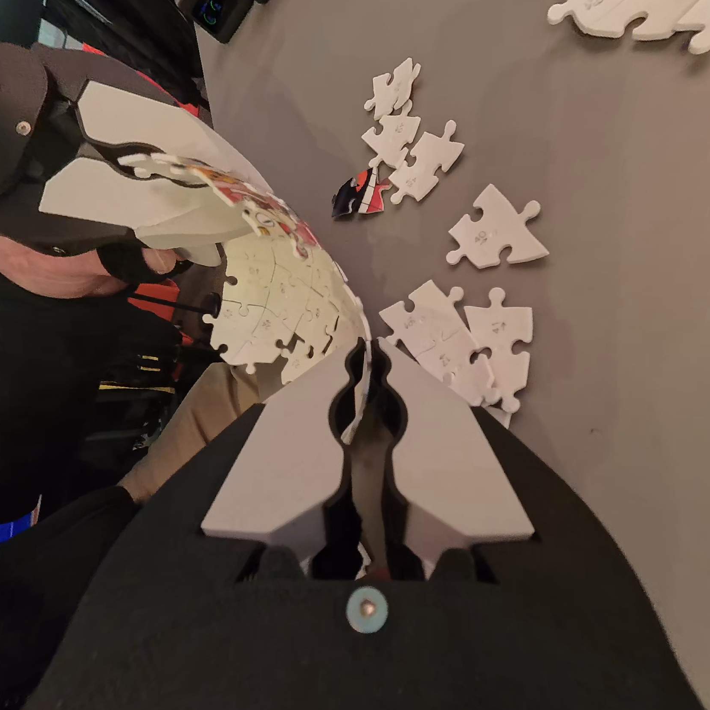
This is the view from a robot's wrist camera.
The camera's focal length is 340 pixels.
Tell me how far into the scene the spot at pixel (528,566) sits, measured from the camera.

~56mm

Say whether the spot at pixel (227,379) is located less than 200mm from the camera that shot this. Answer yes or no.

no

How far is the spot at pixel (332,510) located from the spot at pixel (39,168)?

~192mm

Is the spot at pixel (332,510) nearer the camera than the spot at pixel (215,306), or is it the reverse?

the spot at pixel (332,510)

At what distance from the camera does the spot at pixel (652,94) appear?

~107mm

